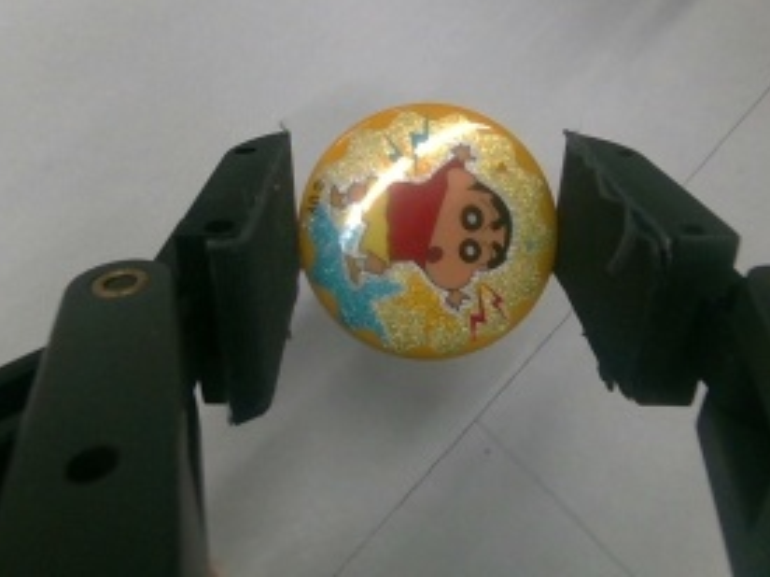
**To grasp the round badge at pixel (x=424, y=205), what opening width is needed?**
Side to side, the width of the round badge at pixel (x=424, y=205) is about 3.9 centimeters.

